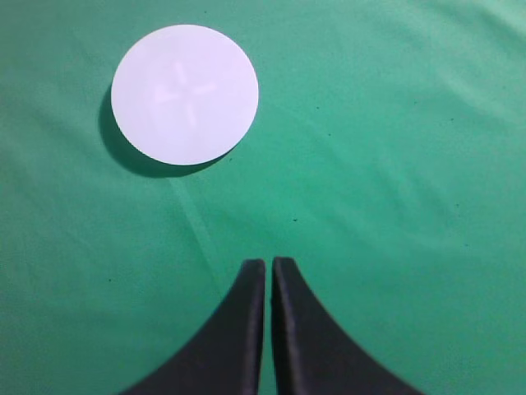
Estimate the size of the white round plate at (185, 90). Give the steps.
Physical size: about 11.9 cm
Edges: (120, 62), (249, 127)
Size in pixels = sqrt((249 - 120)^2 + (127 - 62)^2) = 144 px
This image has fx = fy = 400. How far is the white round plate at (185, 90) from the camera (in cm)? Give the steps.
Distance = focal length * physical size / size in pixels = 400 * 11.9 / 144 = 33.1 cm
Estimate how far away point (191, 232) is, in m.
0.319
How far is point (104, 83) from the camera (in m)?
0.350
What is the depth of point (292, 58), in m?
0.329
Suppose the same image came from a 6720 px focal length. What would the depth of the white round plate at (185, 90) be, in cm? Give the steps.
Distance = focal length * physical size / size in pixels = 6720 * 11.9 / 144 = 555.3 cm
